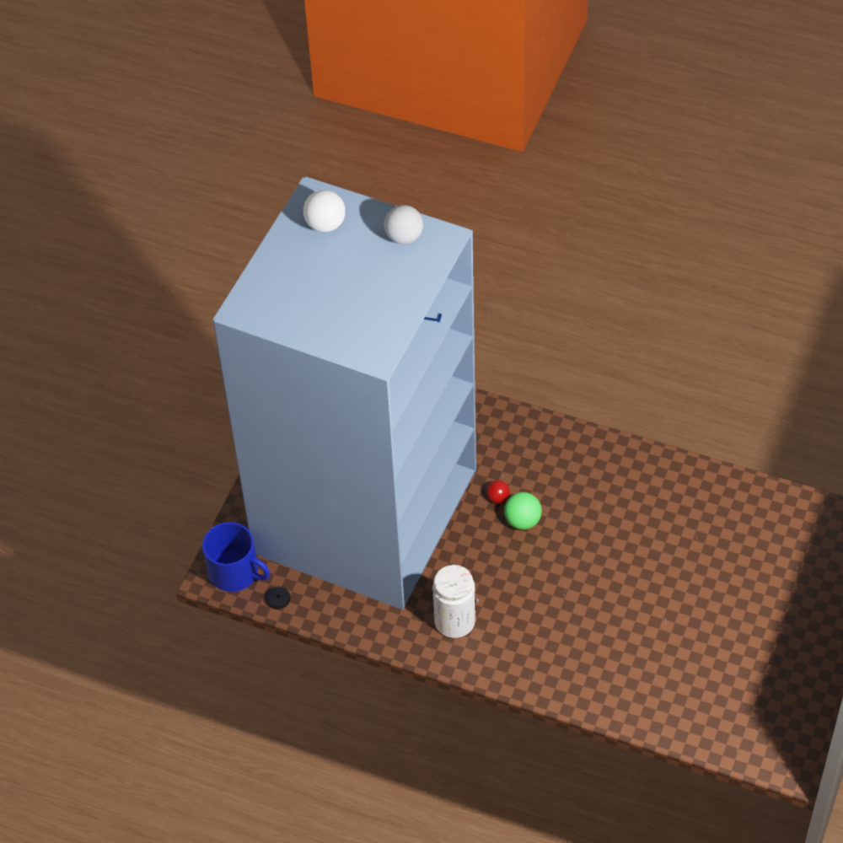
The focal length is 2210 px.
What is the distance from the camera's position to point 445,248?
3.540 metres

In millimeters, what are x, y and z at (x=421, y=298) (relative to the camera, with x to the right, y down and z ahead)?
(-1, -193, 3481)

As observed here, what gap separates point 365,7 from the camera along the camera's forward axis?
5.338m

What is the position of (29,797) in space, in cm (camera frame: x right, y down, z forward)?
(-80.4, 77.3, 454.6)

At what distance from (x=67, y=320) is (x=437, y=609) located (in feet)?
5.781

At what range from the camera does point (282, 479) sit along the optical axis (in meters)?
3.762

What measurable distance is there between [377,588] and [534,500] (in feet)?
1.087

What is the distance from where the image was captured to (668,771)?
178.67 inches

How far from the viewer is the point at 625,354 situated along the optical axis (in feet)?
16.944

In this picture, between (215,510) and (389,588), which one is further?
(215,510)

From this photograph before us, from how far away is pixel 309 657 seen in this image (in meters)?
4.719

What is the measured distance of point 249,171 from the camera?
5.532 meters

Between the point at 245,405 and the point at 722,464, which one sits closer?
the point at 245,405

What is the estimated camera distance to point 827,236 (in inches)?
210.81

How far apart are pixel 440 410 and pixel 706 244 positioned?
1686 mm

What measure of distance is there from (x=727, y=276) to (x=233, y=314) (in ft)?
6.866

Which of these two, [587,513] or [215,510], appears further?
[215,510]

